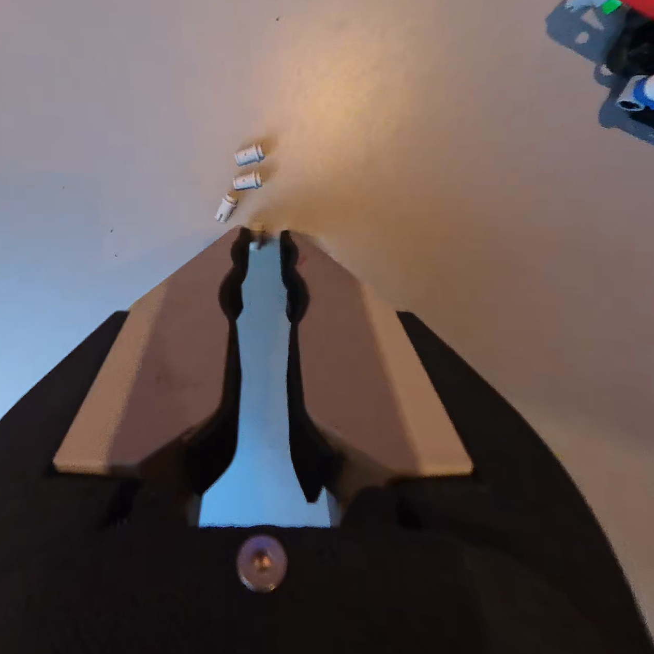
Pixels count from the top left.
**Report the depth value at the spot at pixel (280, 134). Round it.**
That's 0.14m.

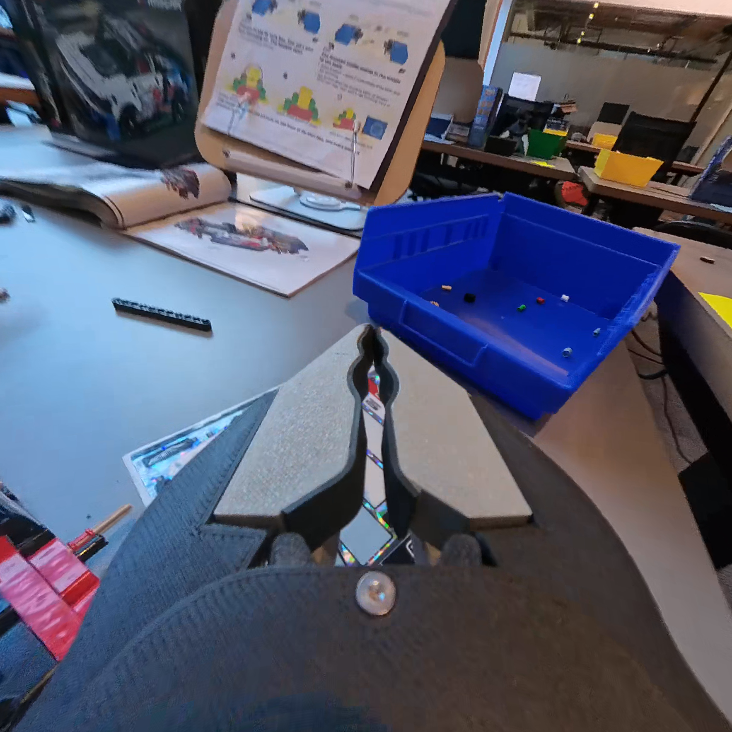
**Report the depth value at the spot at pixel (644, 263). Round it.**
That's 0.37m.

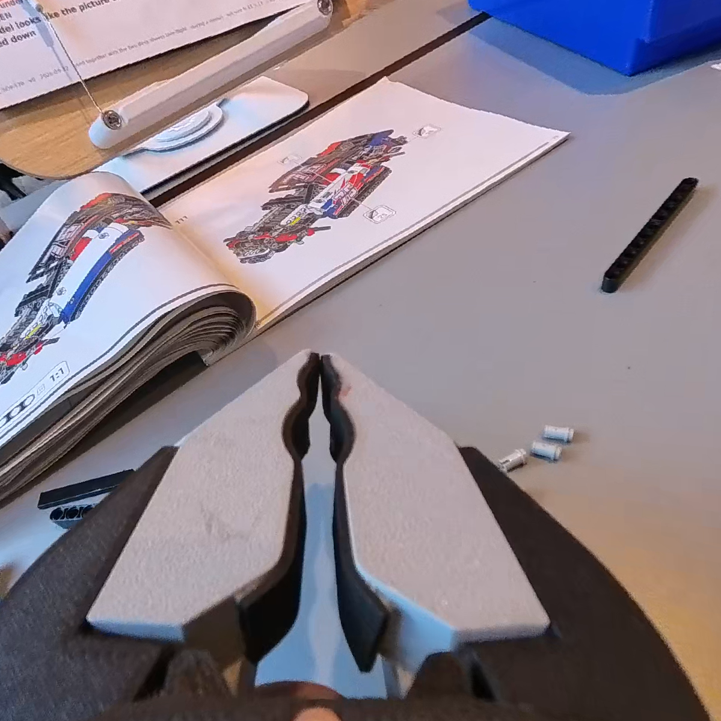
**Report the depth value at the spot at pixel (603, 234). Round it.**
That's 0.27m.

